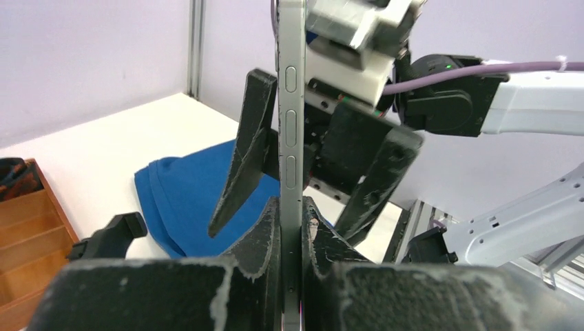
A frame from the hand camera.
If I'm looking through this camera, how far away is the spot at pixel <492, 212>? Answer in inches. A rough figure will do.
15

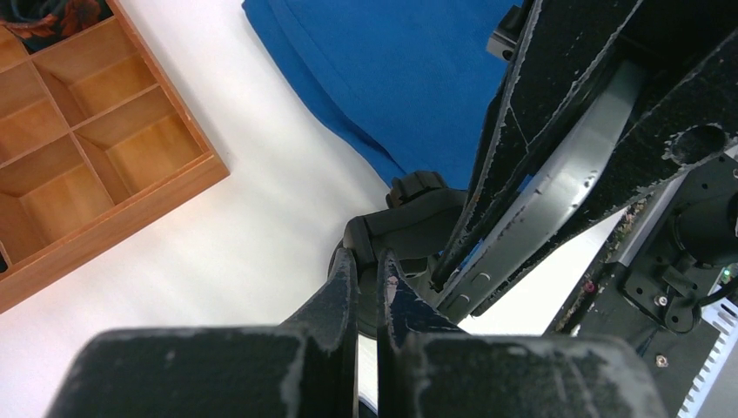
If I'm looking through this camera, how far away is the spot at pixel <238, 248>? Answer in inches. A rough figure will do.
14

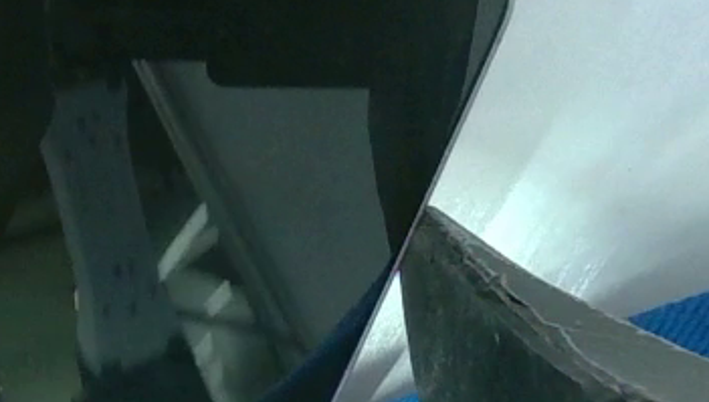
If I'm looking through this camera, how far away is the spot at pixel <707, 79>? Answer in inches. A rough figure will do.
6

